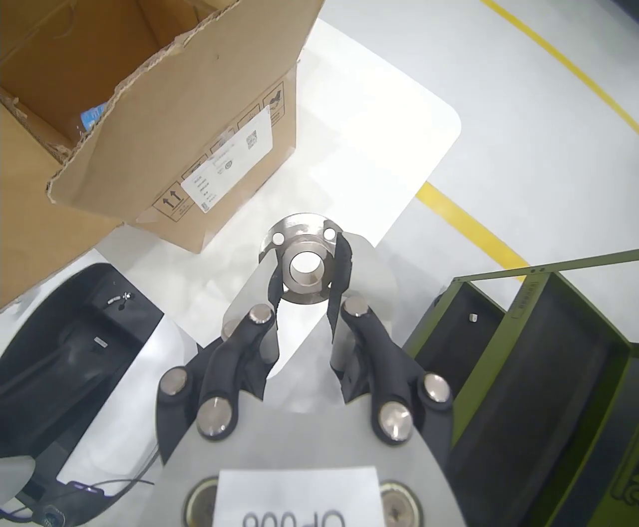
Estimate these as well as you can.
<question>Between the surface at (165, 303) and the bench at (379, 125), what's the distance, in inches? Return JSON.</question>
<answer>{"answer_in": 18.2}</answer>
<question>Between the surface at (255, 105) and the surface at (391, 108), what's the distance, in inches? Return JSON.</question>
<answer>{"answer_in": 11.9}</answer>
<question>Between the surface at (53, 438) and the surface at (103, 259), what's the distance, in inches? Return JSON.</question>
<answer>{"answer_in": 18.3}</answer>
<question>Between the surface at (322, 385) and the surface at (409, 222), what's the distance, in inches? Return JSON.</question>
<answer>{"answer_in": 29.9}</answer>
